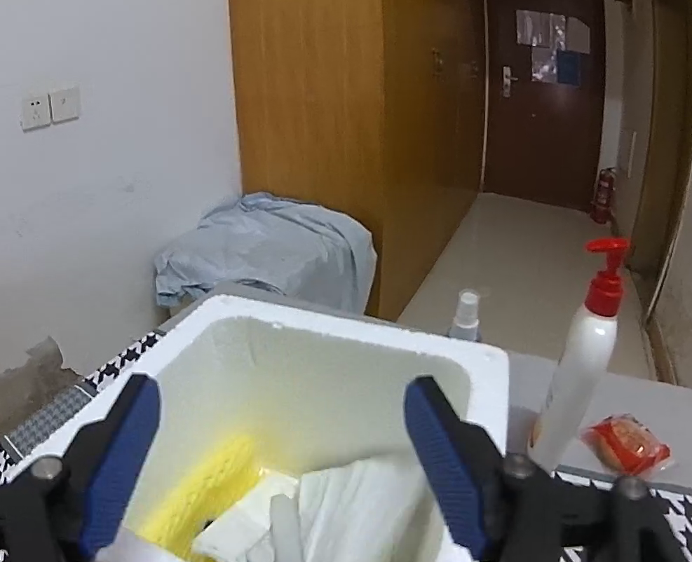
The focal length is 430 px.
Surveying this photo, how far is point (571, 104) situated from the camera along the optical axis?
3.018 meters

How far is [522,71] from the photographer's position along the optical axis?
10.111 feet

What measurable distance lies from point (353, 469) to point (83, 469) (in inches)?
8.51

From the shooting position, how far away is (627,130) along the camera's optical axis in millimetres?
2648

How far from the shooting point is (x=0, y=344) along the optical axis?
846mm

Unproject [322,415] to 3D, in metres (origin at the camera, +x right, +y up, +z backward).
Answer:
(-0.013, -0.083, -0.256)

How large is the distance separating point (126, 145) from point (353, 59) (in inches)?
29.61

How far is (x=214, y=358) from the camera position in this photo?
239 mm

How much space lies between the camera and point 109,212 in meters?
1.100

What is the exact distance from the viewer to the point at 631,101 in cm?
248.5

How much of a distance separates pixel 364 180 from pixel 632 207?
215.1 centimetres

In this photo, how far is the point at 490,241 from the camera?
8.905 feet

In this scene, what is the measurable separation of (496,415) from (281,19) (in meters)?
1.463

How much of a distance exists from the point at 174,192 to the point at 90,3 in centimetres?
68.5

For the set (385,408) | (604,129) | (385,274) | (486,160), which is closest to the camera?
(385,408)

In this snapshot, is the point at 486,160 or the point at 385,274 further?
the point at 486,160

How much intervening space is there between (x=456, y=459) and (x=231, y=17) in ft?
5.415

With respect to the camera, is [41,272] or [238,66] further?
[238,66]

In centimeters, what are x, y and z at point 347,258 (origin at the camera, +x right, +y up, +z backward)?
(0.5, 7.2, -136.6)

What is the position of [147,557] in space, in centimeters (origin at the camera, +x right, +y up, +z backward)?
(-6.0, -9.1, -10.7)

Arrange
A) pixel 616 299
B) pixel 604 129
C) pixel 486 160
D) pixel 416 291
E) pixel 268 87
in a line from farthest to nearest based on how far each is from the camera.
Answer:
pixel 486 160 > pixel 604 129 > pixel 416 291 > pixel 268 87 > pixel 616 299

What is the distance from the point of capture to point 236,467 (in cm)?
26.0

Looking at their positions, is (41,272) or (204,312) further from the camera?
(41,272)
